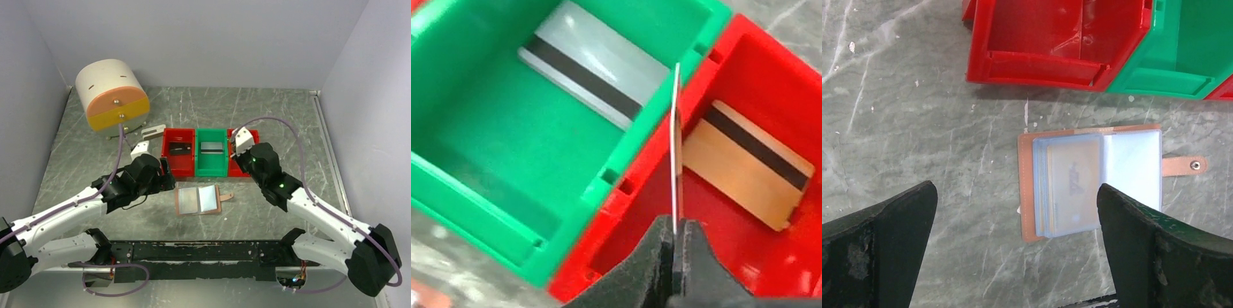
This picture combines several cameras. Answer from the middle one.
The gold-brown card at [747, 162] closer than the spot at pixel [418, 59]? Write 1 for yes and 0 for no.
Answer:
0
Distance of the green bin at [432, 68] from the lens?
Answer:
About 273 millimeters.
Give me the range from the camera to the grey-white card at [588, 68].
Answer:
About 335 millimeters.
What is the true 3D distance from the grey-white card at [588, 68] to the green bin at [432, 68]?
Answer:
About 98 millimeters.
